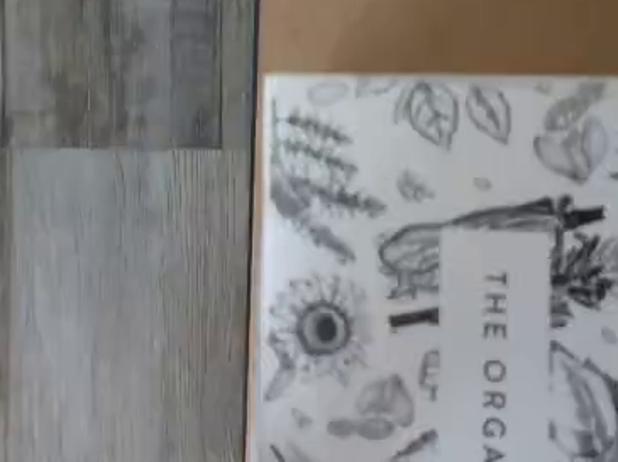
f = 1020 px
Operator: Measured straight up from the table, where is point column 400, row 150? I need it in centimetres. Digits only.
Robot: 18.3
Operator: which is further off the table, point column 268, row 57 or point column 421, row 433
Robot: point column 421, row 433
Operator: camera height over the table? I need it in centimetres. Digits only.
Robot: 32.3
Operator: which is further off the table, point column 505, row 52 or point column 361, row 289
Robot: point column 361, row 289
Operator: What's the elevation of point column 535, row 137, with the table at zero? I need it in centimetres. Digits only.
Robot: 18.4
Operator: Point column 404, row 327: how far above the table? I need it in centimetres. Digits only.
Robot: 18.5
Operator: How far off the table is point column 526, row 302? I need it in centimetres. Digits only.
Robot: 18.6
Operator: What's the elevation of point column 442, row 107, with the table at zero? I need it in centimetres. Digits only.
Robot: 18.3
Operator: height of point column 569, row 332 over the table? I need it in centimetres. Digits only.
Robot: 18.6
